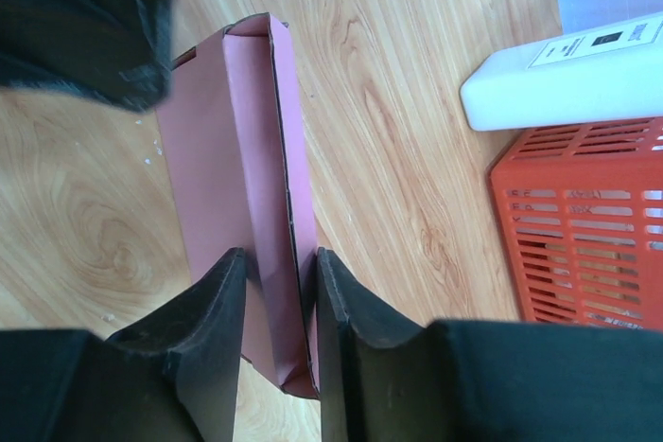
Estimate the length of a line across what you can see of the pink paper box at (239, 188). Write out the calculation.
Physical span ≈ 11.9 cm
Edge pixels: (217, 31), (266, 378)
Span in pixels = √((266 − 217)² + (378 − 31)²) = 350 px
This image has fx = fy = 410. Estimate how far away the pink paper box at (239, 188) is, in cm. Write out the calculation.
Depth = focal length × physical span / span in pixels = 410 × 11.9 / 350 = 13.9 cm
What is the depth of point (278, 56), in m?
0.127
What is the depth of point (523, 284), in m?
0.419
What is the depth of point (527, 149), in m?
0.371
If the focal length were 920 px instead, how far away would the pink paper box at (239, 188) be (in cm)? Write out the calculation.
Depth = focal length × physical span / span in pixels = 920 × 11.9 / 350 = 31.3 cm
